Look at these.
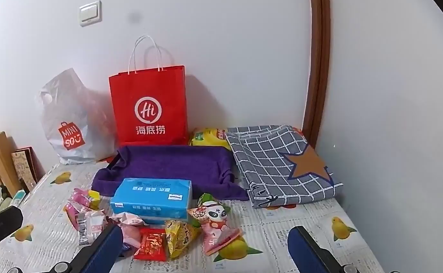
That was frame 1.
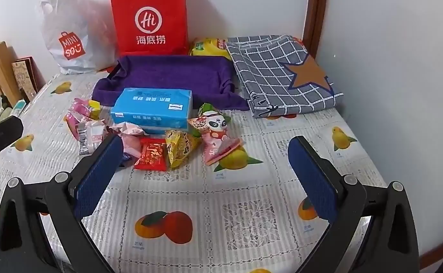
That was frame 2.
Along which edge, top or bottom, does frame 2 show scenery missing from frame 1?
bottom
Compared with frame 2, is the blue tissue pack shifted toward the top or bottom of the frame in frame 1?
bottom
